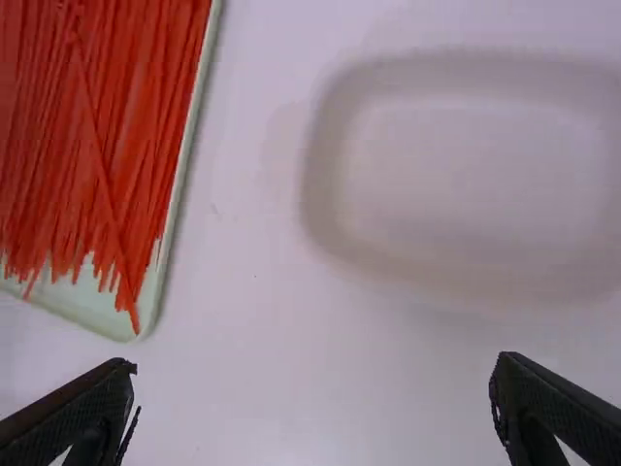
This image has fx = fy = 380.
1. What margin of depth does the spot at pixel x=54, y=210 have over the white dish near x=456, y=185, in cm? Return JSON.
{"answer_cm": 10.8}
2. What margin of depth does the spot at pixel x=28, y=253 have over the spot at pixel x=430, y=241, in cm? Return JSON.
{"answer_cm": 11.8}
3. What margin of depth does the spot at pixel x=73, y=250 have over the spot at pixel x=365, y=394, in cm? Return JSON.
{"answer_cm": 8.2}
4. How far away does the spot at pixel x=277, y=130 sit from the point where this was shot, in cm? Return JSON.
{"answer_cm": 28.5}
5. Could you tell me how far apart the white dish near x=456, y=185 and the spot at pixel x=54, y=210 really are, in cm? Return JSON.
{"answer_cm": 34.8}
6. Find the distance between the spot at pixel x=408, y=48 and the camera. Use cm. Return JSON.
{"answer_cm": 25.5}
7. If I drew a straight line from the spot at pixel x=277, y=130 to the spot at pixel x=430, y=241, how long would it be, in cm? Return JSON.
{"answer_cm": 13.7}
